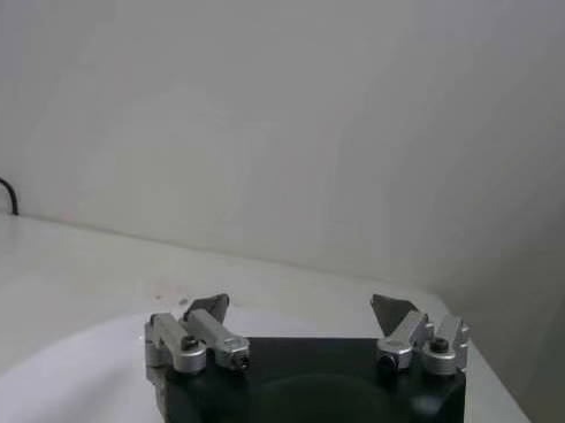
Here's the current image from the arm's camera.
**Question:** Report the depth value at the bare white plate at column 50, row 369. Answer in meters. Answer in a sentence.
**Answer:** Measured from the camera, the bare white plate at column 50, row 369 is 0.264 meters away.

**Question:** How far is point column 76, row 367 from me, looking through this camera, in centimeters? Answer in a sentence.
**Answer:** In this image, the depth of point column 76, row 367 is roughly 27.6 centimeters.

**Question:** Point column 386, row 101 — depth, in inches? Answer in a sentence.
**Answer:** Point column 386, row 101 is at a depth of 19.3 inches.

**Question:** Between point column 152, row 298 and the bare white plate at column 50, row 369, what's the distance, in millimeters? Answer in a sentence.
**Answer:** The bare white plate at column 50, row 369 lies at a distance from point column 152, row 298 of about 156 millimeters.

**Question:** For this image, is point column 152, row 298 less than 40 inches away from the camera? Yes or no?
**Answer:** Yes

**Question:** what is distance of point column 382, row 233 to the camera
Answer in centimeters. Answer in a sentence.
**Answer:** The camera is separated from point column 382, row 233 by 54.1 centimeters.

